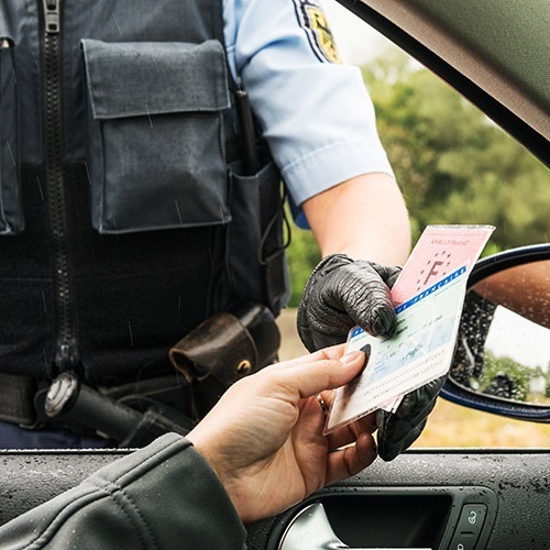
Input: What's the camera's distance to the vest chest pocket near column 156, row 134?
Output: Around 140.9 cm.
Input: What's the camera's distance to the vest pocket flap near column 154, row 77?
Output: Around 141.8 cm.
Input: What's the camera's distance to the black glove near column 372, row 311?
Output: Around 102.5 cm.
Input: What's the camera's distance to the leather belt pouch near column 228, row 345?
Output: Around 146.2 cm.
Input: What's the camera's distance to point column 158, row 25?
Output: Around 143.3 cm.
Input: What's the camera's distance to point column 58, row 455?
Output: Around 112.7 cm.
